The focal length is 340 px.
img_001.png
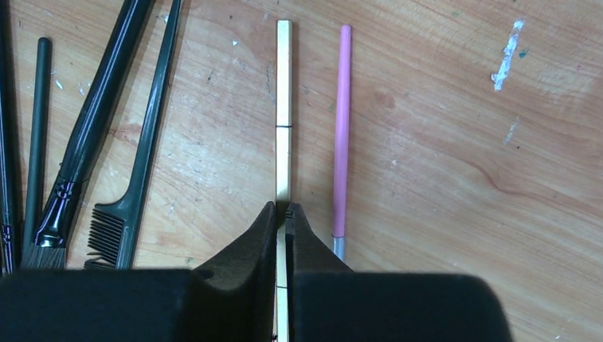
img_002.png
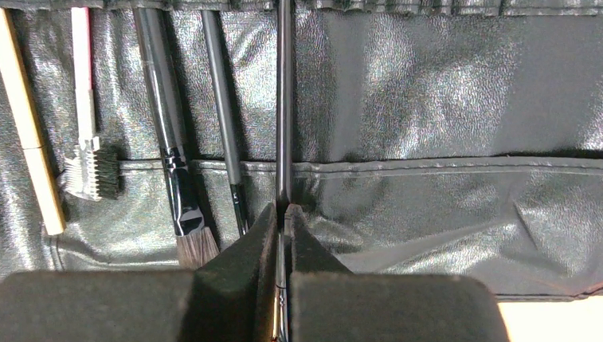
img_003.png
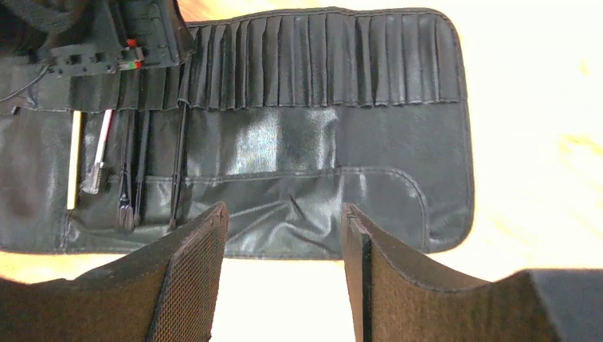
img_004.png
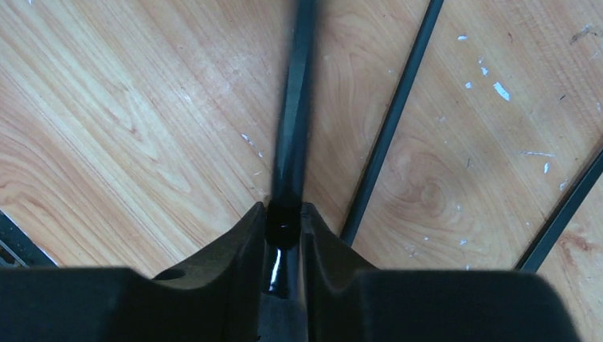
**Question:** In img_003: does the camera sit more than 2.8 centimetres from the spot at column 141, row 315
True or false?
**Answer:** True.

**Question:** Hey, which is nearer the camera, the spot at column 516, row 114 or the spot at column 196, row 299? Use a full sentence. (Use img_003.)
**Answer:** Of the spot at column 516, row 114 and the spot at column 196, row 299, the camera is closer to the spot at column 196, row 299.

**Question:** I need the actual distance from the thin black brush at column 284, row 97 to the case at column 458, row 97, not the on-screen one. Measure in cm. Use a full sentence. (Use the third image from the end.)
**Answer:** The Euclidean distance from the thin black brush at column 284, row 97 to the case at column 458, row 97 measures 6.8 centimetres.

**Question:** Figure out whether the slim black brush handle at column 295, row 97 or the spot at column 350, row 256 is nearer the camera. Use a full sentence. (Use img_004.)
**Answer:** Of the spot at column 350, row 256 and the slim black brush handle at column 295, row 97, the shallower in depth is the spot at column 350, row 256.

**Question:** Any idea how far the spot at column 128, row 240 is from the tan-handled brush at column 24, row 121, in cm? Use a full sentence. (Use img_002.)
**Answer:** A straight line from the spot at column 128, row 240 to the tan-handled brush at column 24, row 121 would be 6.6 centimetres long.

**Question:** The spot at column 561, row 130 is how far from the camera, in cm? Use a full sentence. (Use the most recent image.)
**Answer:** The camera's distance to the spot at column 561, row 130 comes out to 13.7 centimetres.

